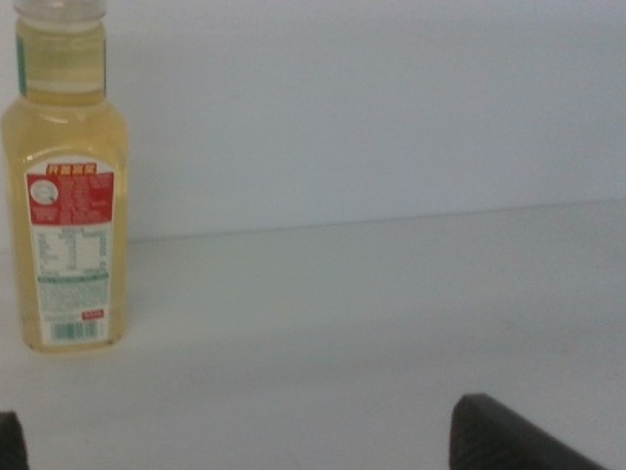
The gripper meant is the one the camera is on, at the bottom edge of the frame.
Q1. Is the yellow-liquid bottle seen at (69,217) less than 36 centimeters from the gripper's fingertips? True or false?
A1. true

